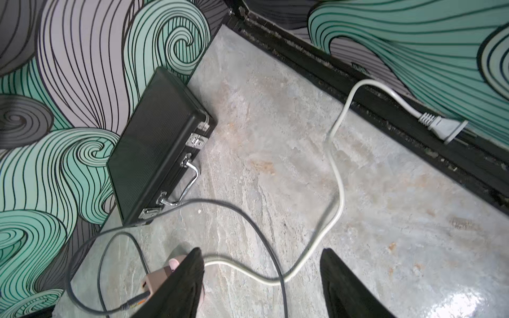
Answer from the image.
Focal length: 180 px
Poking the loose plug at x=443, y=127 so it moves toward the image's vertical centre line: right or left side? right
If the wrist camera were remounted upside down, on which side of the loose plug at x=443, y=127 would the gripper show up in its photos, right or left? right
